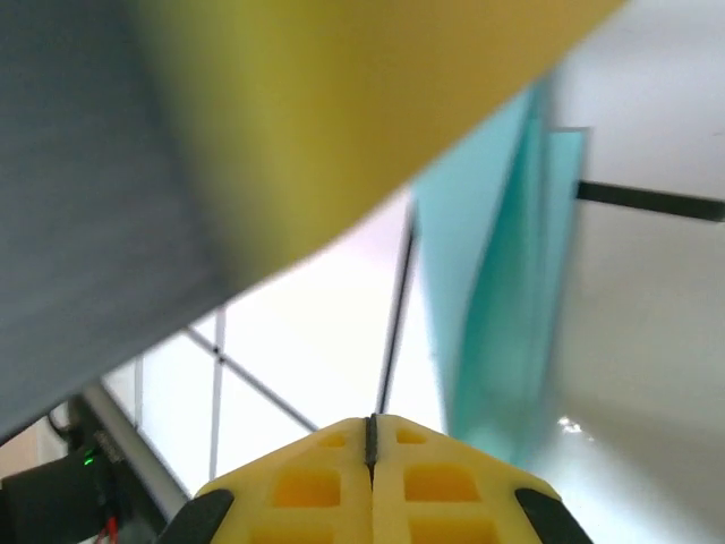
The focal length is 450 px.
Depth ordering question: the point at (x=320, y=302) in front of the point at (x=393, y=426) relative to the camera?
No
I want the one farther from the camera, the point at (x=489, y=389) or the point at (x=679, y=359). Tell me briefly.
That's the point at (x=489, y=389).
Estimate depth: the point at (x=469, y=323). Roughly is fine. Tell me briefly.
Maybe 12 cm.
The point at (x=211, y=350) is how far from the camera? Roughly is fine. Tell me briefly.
The depth is 22 cm.
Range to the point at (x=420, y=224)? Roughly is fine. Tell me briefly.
I'd estimate 12 cm.
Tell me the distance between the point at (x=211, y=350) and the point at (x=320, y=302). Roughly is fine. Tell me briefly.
About 9 cm, straight-line.
